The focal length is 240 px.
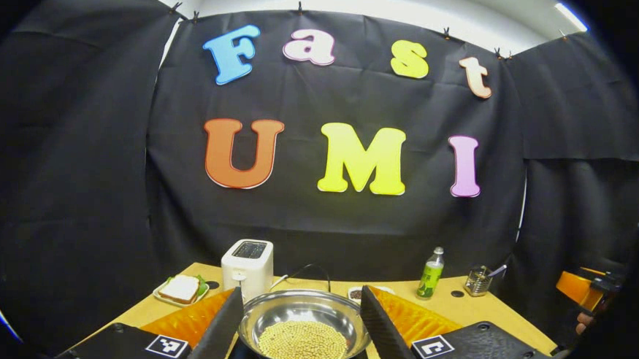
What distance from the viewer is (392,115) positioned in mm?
893

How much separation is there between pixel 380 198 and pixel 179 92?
970 mm

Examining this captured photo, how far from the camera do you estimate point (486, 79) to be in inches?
34.66

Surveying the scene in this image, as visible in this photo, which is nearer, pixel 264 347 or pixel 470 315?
pixel 264 347

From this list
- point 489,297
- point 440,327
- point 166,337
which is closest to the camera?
point 166,337

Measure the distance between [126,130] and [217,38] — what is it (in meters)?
0.612

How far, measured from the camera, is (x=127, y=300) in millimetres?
534

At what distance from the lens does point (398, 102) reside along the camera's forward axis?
893mm

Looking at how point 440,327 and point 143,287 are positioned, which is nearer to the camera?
point 440,327

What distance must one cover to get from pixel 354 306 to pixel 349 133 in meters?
0.678

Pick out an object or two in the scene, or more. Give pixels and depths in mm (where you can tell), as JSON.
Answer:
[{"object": "green bottle", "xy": [431, 274], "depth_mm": 574}, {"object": "white toaster", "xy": [247, 267], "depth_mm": 517}, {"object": "small glass holder", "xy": [478, 280]}, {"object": "sandwich", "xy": [180, 289], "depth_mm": 477}, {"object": "steel pot", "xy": [303, 333], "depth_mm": 379}]

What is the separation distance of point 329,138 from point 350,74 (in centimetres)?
33.1

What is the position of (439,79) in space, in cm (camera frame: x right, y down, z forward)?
(56.3, -53.9, 89.8)

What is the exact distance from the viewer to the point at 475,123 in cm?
85.9

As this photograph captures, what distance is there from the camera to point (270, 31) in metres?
0.843

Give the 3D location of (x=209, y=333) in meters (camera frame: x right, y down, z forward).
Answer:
(-0.049, 0.079, 0.075)

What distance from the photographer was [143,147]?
2.382ft

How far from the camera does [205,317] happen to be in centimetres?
9.2
